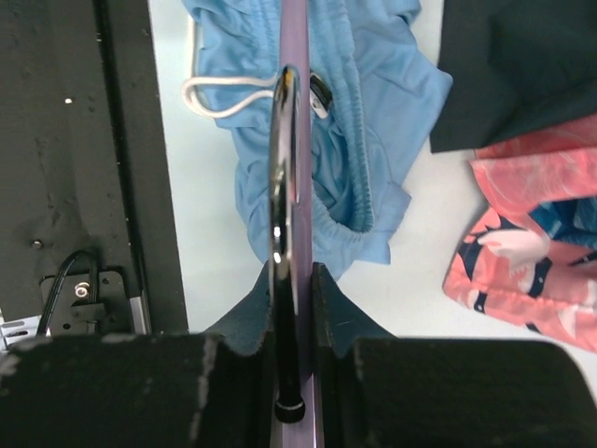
Question: quick check: pixel (291, 306) or pixel (511, 308) closer to cam?
Answer: Pixel (291, 306).

Question: By how much does the camera's distance to pixel (389, 53) exceed its distance to pixel (240, 329)?
Answer: Approx. 268 mm.

Question: What's the straight distance from pixel (389, 53) over to pixel (240, 329)?
Answer: Approx. 342 mm.

Question: How far are pixel (291, 306) and pixel (498, 312) from each other?
Answer: Approx. 383 mm.

Question: If you measured from the camera, how much farther would pixel (439, 227) be than pixel (340, 199)?
Answer: Approx. 95 mm.

Question: How far off is pixel (498, 312) from whoever took this picture?
Answer: Approx. 398 mm.

Question: How far is pixel (511, 308) to pixel (439, 227)?
Answer: Approx. 115 mm.

